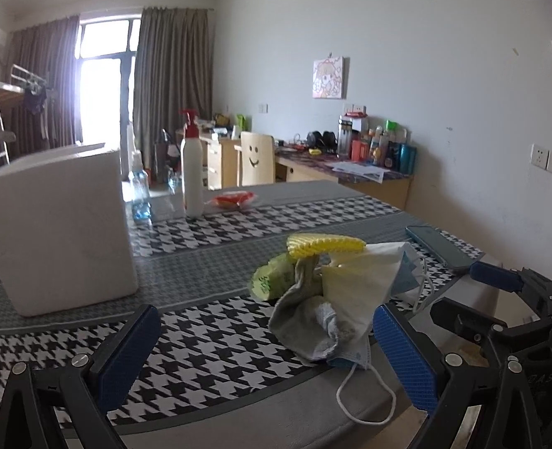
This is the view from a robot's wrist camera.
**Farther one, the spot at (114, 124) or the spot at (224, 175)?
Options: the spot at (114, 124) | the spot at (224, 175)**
the spot at (114, 124)

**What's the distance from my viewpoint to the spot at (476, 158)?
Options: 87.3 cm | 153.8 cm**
87.3 cm

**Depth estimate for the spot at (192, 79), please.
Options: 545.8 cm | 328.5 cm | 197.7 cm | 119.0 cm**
328.5 cm

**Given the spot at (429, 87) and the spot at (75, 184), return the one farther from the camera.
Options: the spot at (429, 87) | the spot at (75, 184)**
the spot at (429, 87)

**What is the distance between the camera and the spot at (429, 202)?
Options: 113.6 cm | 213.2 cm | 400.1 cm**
113.6 cm

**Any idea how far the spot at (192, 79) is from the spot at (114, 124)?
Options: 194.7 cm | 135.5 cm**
135.5 cm

